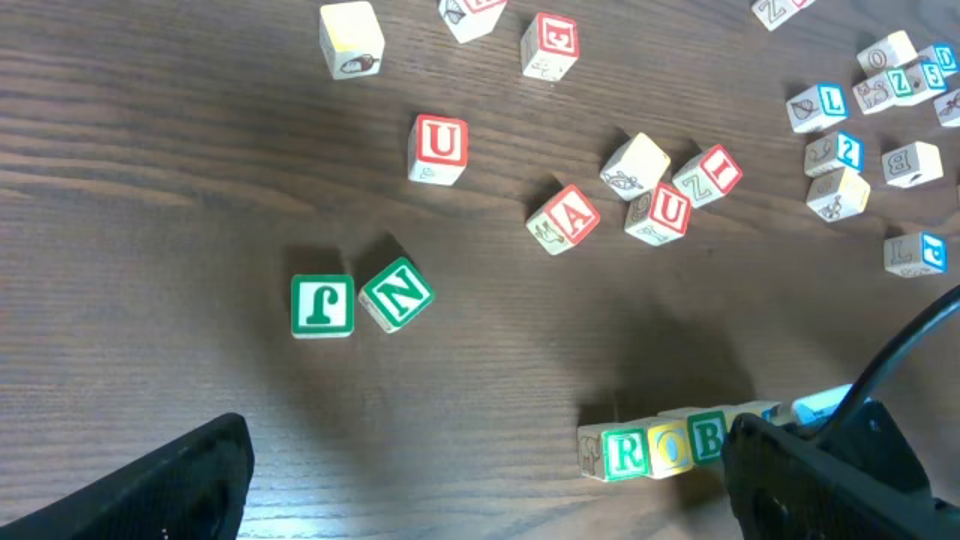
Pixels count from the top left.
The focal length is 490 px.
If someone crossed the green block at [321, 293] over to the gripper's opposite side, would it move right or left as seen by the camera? Right
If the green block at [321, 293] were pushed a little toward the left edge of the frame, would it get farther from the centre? Yes
